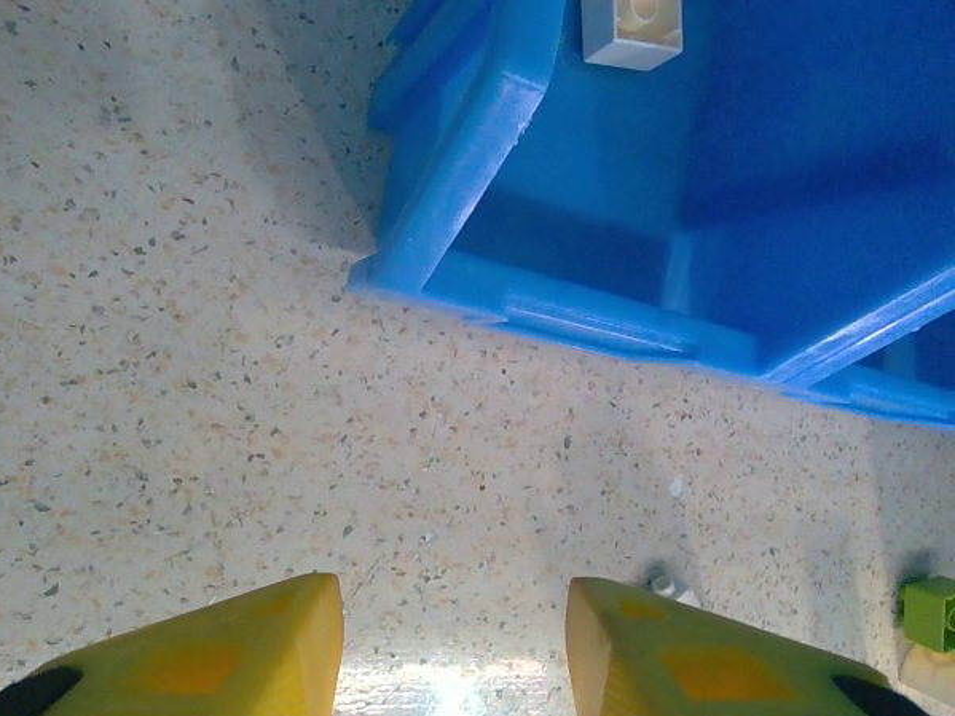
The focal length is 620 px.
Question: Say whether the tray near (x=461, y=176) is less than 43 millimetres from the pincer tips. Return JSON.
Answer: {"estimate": false}

